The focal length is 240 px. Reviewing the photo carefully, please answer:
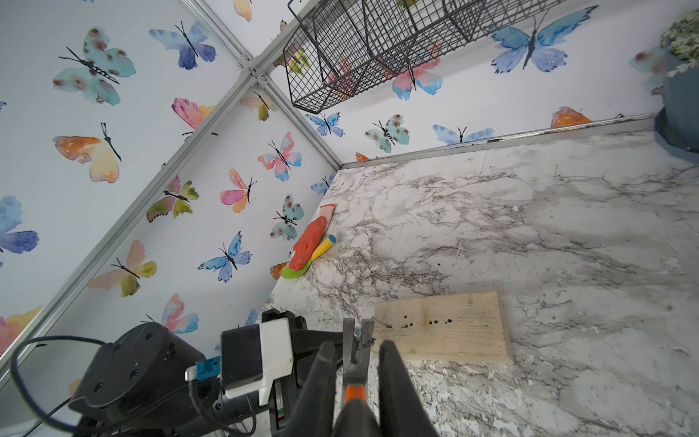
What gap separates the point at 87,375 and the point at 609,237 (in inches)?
22.36

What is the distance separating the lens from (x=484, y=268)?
0.406m

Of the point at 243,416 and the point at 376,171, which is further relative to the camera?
the point at 376,171

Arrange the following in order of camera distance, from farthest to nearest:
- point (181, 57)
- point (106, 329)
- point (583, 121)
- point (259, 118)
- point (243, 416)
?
1. point (259, 118)
2. point (181, 57)
3. point (106, 329)
4. point (583, 121)
5. point (243, 416)

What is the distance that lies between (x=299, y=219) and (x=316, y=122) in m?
0.315

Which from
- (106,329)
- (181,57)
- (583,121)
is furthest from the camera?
(181,57)

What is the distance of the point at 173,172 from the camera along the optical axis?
0.584 m

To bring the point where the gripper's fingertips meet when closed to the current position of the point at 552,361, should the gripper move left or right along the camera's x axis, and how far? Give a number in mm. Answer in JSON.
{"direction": "right", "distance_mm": 246}

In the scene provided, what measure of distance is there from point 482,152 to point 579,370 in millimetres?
391

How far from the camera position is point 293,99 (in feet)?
2.510

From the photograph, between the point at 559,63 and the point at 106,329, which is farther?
the point at 106,329

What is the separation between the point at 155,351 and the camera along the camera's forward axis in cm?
17.8

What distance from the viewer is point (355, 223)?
0.677 m

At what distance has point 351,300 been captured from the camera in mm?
542

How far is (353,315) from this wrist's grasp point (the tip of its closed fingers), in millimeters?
447

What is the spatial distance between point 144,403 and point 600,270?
491mm

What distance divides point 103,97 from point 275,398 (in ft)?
2.312

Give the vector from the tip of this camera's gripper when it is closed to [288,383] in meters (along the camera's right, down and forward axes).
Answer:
(-0.052, 0.078, 0.107)

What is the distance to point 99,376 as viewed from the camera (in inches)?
6.94

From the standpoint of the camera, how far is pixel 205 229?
68.4 centimetres

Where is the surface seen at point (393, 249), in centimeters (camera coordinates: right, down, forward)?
(9.4, 6.7, 54.7)

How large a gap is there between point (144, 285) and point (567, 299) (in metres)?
0.846

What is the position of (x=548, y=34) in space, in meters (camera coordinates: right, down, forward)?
(0.312, -0.269, 0.385)

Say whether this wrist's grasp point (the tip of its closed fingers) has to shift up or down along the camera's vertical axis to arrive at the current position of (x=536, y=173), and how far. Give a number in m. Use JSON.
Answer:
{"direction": "up", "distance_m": 0.123}

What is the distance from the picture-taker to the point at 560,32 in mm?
377

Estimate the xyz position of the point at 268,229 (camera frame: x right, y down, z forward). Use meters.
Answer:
(-0.271, 0.039, 0.803)

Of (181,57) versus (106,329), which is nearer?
(106,329)
